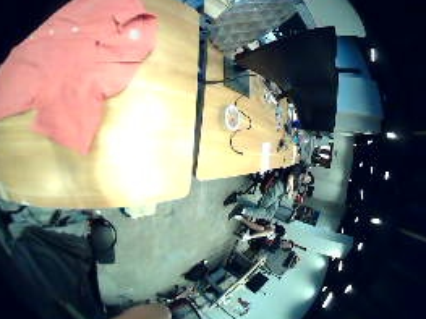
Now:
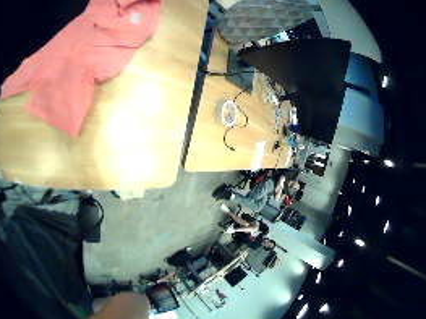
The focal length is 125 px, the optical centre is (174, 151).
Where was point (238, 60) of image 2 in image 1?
[234, 65]
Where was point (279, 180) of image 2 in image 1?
[288, 180]
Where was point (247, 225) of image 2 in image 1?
[262, 230]
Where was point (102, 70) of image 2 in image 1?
[108, 86]
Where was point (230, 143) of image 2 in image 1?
[237, 147]
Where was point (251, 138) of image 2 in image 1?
[256, 140]
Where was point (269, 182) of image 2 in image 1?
[278, 184]
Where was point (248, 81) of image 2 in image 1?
[245, 85]
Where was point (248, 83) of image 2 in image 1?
[246, 87]
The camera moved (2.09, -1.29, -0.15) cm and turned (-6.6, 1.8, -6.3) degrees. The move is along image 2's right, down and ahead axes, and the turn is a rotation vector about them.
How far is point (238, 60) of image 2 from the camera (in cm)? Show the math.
In image 1: (234, 65)
Lens distortion: too large to triangulate
Depth by eye ≈ 45.1 cm
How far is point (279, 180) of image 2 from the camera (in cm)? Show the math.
In image 1: (288, 180)
Lens distortion: too large to triangulate
Depth by eye ≈ 155.3 cm
